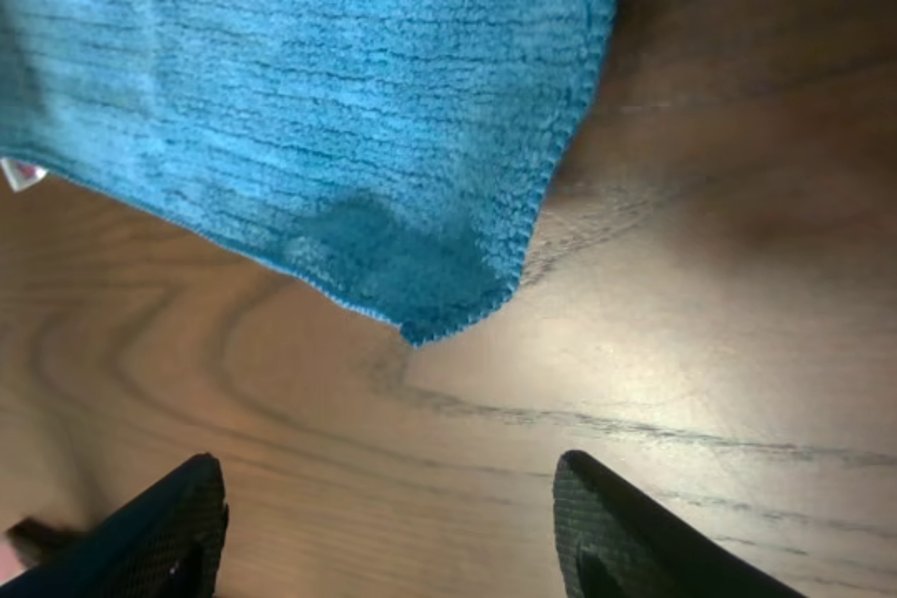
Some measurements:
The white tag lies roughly 26 centimetres from the fingertips.
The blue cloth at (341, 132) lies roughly 10 centimetres from the fingertips.
